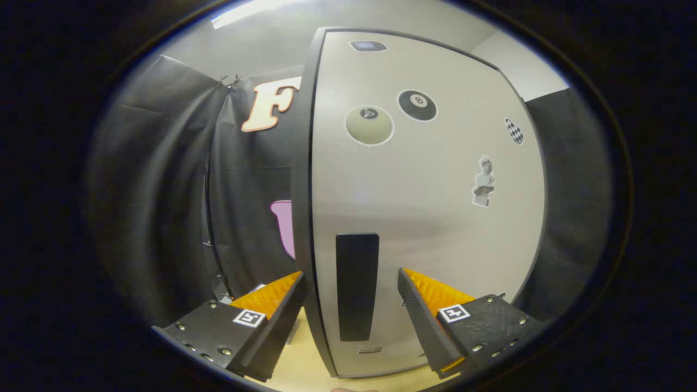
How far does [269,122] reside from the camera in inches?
9.62

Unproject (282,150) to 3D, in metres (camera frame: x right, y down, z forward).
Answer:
(-0.110, -0.093, 0.249)

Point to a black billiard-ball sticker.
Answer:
[418,105]

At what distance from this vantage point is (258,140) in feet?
0.816

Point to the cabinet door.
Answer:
(430, 217)

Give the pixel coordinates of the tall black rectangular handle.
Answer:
(357, 286)

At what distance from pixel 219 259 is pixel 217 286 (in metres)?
0.092

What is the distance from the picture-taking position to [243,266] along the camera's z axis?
0.268 meters

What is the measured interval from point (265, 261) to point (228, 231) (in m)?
0.093

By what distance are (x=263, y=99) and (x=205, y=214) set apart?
269 mm

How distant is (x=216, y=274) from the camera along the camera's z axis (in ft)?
0.872

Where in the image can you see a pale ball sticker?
(369, 125)

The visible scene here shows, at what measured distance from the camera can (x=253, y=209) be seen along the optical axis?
0.852ft

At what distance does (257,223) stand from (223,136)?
0.203m

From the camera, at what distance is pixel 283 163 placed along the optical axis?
25.2cm

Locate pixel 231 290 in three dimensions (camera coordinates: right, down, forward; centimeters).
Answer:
(-26.6, 21.8, 27.1)

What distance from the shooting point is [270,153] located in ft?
0.822

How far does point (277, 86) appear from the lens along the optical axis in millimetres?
237
